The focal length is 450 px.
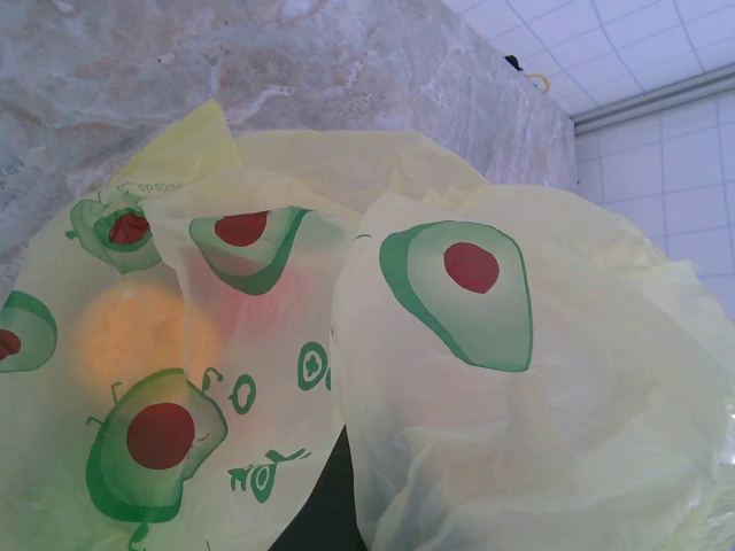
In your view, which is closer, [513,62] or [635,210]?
[513,62]

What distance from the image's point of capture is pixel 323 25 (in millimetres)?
373

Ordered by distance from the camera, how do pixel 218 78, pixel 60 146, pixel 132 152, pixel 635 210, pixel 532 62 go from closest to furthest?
pixel 60 146 → pixel 132 152 → pixel 218 78 → pixel 532 62 → pixel 635 210

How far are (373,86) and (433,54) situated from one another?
0.121 m

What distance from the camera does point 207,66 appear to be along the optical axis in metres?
0.294

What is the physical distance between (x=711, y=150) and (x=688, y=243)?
148mm

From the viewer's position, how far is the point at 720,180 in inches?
26.96

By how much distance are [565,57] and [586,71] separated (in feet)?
0.185

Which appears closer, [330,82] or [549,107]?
[330,82]

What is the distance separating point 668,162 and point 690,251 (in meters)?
0.153

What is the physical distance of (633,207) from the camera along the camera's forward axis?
762 millimetres

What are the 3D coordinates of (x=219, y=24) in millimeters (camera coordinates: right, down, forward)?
(-100, -172, 304)

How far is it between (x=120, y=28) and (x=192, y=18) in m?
0.050

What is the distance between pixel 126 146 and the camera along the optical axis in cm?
25.4

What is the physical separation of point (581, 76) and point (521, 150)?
7.94 inches

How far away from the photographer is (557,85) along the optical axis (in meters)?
0.727

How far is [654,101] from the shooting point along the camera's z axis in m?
0.739

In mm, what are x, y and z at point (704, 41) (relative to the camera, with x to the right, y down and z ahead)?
(473, -329, 622)

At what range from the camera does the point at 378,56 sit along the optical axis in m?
0.421

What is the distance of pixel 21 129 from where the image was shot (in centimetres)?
21.9

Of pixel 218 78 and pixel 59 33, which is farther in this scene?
pixel 218 78

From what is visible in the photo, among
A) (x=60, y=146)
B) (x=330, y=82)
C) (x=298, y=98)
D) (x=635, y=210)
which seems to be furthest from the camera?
(x=635, y=210)

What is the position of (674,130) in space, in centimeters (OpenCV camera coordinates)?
(50.8, -24.3, 73.2)
